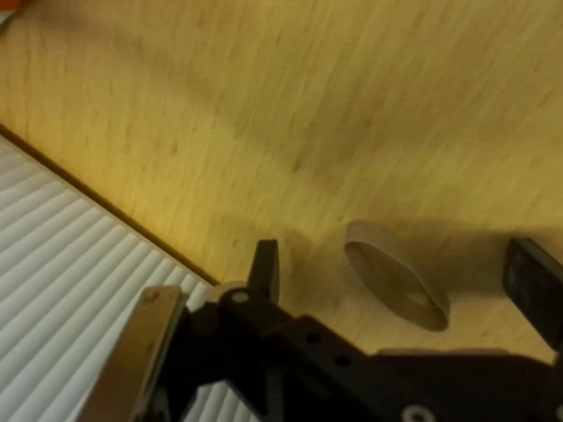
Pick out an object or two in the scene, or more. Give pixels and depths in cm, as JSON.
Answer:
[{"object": "bench", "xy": [319, 88], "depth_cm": 14.7}]

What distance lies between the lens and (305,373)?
0.088 m

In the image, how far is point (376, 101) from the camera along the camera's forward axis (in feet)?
0.471

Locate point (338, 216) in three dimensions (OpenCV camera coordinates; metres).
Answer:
(0.023, 0.002, 0.171)

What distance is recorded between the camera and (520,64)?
0.124 m

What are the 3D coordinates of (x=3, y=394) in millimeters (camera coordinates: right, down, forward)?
(-81, 54, 133)

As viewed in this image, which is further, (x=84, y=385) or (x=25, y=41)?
(x=25, y=41)

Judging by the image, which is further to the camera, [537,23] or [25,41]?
[25,41]

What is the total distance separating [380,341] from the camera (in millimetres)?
199

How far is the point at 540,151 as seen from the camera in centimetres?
13.5

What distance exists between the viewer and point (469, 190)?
149 mm

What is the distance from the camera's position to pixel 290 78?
0.148 metres

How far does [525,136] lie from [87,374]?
0.541 ft

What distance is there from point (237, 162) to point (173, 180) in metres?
0.032

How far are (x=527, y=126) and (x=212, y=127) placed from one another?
0.111m

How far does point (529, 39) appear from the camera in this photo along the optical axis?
0.121 meters

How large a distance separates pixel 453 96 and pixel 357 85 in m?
0.031
